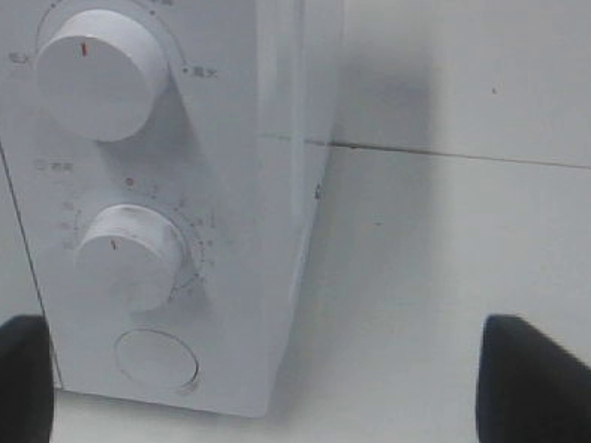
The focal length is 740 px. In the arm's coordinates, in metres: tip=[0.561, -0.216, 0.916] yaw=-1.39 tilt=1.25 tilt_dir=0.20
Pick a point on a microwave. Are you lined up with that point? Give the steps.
Microwave: at (63, 48)
Going straight down, the gripper lands: below the picture
Offset right in the picture ≈ -0.056 m
Offset up in the picture ≈ 0.116 m
Picture right, in the arm's axes = (cos(yaw), sin(yaw)) = (cos(-1.39), sin(-1.39)) = (0.180, -0.984)
Picture up, in the arm's axes = (-sin(yaw), cos(yaw)) = (0.984, 0.180)
Move = offset right · picture right + offset up · picture up = -0.056 · (0.180, -0.984) + 0.116 · (0.984, 0.180) = (0.104, 0.076) m
New position = tip + move = (0.561, -0.216) + (0.104, 0.076) = (0.665, -0.140) m
Distance to move = √(0.104² + 0.076²) = 0.129 m
Lined up (within 0.02 m)? 0.129 ≥ 0.02, so no
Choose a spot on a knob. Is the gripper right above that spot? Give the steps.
Knob: at (103, 66)
Going straight down, the gripper lands: below the picture
Offset right in the picture ≈ -0.044 m
Offset up in the picture ≈ 0.113 m
Picture right, in the arm's axes = (cos(yaw), sin(yaw)) = (cos(-1.39), sin(-1.39)) = (0.180, -0.984)
Picture up, in the arm's axes = (-sin(yaw), cos(yaw)) = (0.984, 0.180)
Move = offset right · picture right + offset up · picture up = -0.044 · (0.180, -0.984) + 0.113 · (0.984, 0.180) = (0.103, 0.064) m
New position = tip + move = (0.561, -0.216) + (0.103, 0.064) = (0.664, -0.152) m
Distance to move = √(0.103² + 0.064²) = 0.121 m
Lined up (within 0.02 m)? 0.121 ≥ 0.02, so no
